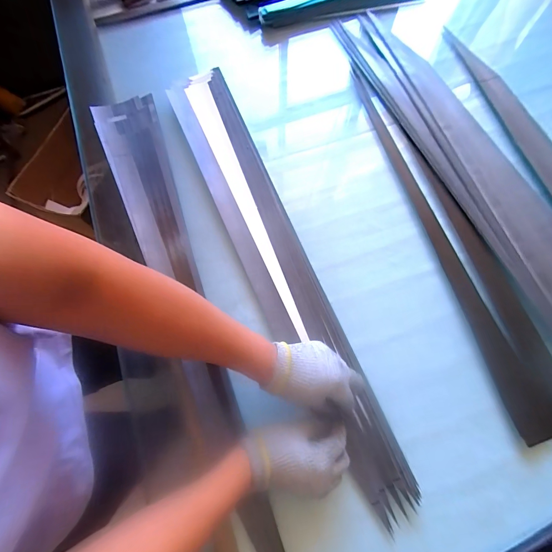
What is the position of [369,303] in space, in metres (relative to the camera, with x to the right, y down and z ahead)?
(0.151, 0.044, 0.506)

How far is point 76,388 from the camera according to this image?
1.364 feet

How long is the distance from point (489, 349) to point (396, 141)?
408 mm

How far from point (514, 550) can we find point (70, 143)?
1.43 m

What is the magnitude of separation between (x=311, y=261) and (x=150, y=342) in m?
0.31

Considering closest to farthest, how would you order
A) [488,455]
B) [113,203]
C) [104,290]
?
[104,290] → [488,455] → [113,203]

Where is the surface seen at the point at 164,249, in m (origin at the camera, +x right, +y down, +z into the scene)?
(-0.187, -0.045, 0.527)

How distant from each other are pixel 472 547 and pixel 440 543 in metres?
0.04

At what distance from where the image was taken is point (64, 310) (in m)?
0.25

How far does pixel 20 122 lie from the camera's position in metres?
1.69

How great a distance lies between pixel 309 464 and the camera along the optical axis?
13.78 inches

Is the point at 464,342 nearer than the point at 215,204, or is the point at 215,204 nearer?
the point at 464,342

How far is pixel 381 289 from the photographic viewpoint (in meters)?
0.52

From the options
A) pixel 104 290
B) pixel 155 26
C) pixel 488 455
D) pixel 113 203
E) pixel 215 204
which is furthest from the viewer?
pixel 113 203

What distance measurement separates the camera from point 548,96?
2.224ft

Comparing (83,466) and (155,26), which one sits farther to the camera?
(155,26)

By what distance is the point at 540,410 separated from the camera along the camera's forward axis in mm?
444

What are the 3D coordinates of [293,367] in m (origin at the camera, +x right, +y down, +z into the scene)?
(0.021, 0.110, 0.376)

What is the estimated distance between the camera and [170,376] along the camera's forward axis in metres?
1.12

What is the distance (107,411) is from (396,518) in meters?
0.62

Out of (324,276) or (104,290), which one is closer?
(104,290)

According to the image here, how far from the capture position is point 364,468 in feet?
1.37

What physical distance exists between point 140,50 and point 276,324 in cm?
78.5
